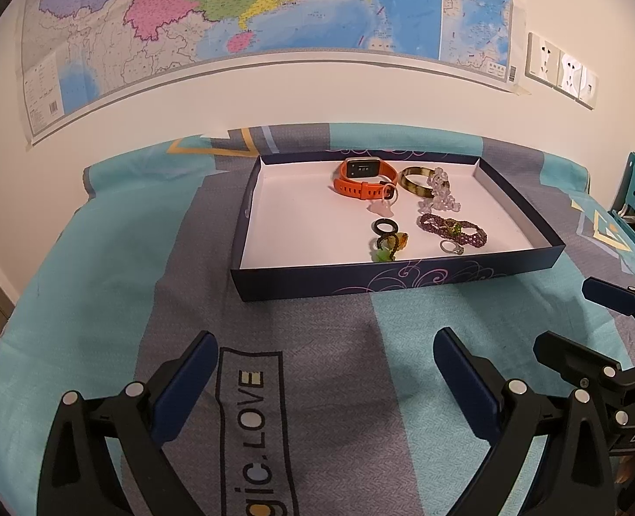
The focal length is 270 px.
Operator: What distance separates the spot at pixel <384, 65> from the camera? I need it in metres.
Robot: ~0.291 m
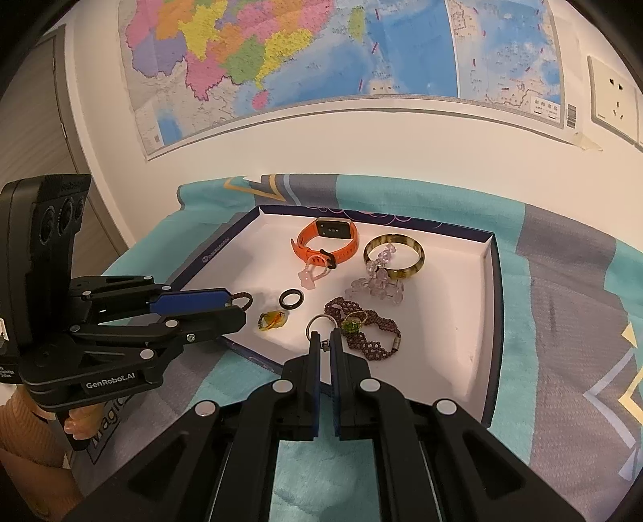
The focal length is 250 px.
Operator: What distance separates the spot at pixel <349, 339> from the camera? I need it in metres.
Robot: ~0.185 m
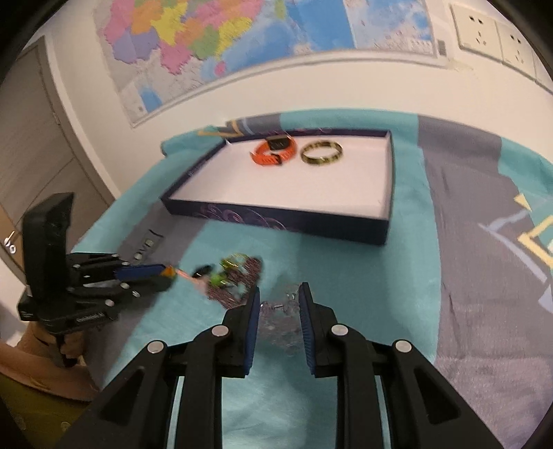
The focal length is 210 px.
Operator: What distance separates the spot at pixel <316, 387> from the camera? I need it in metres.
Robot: ~0.108 m
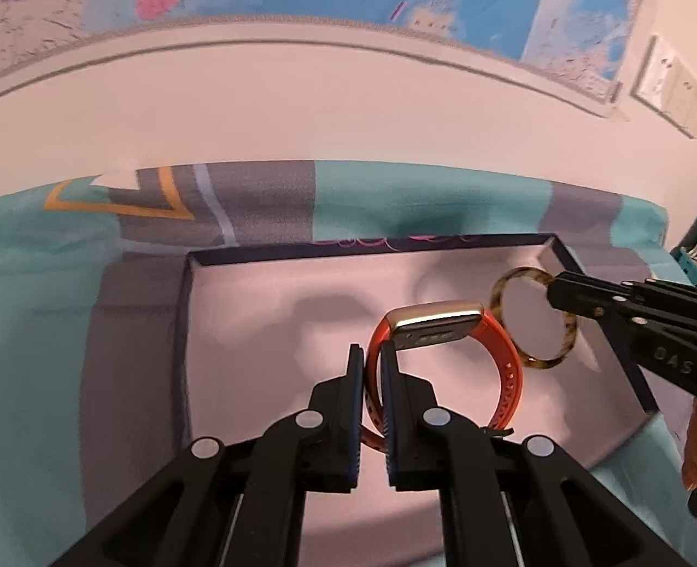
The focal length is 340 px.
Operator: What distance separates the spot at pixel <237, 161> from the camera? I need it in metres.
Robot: ~0.240 m
